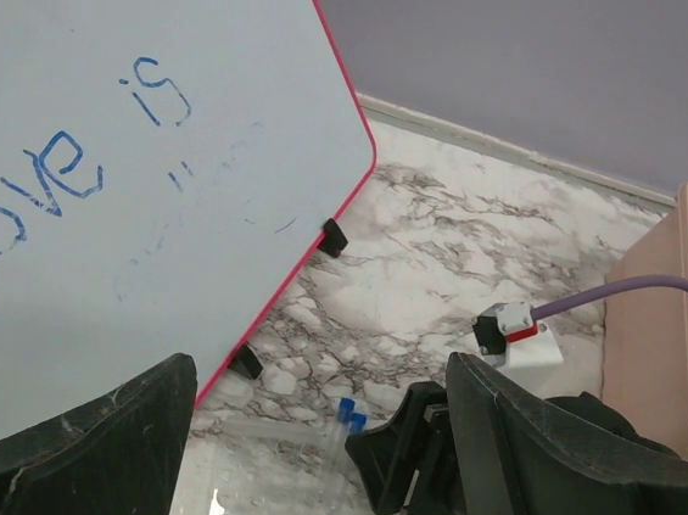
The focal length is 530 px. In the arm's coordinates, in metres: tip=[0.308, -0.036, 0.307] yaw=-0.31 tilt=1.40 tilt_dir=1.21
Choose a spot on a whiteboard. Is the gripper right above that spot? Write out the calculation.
Whiteboard: at (102, 155)
Where the gripper would land: (228, 512)
Gap right in the image ≈ -0.110 m
Gap up in the image ≈ 0.181 m
Image right, in the arm's axes = (cos(yaw), sin(yaw)) = (cos(-0.31), sin(-0.31)) = (0.952, -0.305)
Image up, in the arm's axes = (-sin(yaw), cos(yaw)) = (0.305, 0.952)
Move = gap right × image right + gap up × image up = -0.110 × (0.952, -0.305) + 0.181 × (0.305, 0.952) = (-0.050, 0.206) m
Target = tip + move = (0.308, -0.036) + (-0.050, 0.206) = (0.258, 0.170) m
Distance to move = √((-0.050)² + 0.206²) = 0.212 m
Lined up (within 0.02 m)? 0.212 ≥ 0.02, so no
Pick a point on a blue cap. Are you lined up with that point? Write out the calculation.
Blue cap: at (346, 404)
Where the gripper would land: (228, 512)
Gap right in the image ≈ 0.088 m
Gap up in the image ≈ 0.088 m
Image right, in the arm's axes = (cos(yaw), sin(yaw)) = (cos(-0.31), sin(-0.31)) = (0.952, -0.305)
Image up, in the arm's axes = (-sin(yaw), cos(yaw)) = (0.305, 0.952)
Move = gap right × image right + gap up × image up = 0.088 × (0.952, -0.305) + 0.088 × (0.305, 0.952) = (0.111, 0.057) m
Target = tip + move = (0.308, -0.036) + (0.111, 0.057) = (0.419, 0.021) m
Distance to move = √(0.111² + 0.057²) = 0.125 m
Lined up (within 0.02 m)? 0.125 ≥ 0.02, so no
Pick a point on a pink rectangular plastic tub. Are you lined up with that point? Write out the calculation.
Pink rectangular plastic tub: at (658, 388)
Where the gripper would land: (228, 512)
Gap right in the image ≈ 0.337 m
Gap up in the image ≈ 0.095 m
Image right, in the arm's axes = (cos(yaw), sin(yaw)) = (cos(-0.31), sin(-0.31)) = (0.952, -0.305)
Image up, in the arm's axes = (-sin(yaw), cos(yaw)) = (0.305, 0.952)
Move = gap right × image right + gap up × image up = 0.337 × (0.952, -0.305) + 0.095 × (0.305, 0.952) = (0.350, -0.012) m
Target = tip + move = (0.308, -0.036) + (0.350, -0.012) = (0.658, -0.048) m
Distance to move = √(0.350² + (-0.012)²) = 0.350 m
Lined up (within 0.02 m)? 0.350 ≥ 0.02, so no
